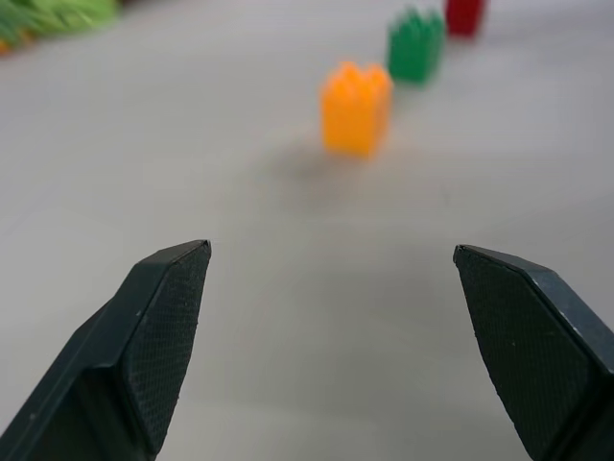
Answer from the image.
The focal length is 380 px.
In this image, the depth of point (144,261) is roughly 76 millimeters.
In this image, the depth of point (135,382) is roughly 60 millimeters.
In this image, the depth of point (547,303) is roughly 67 millimeters.
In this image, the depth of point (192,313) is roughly 87 millimeters.
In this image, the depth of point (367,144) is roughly 222 millimeters.
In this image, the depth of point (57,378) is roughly 55 millimeters.
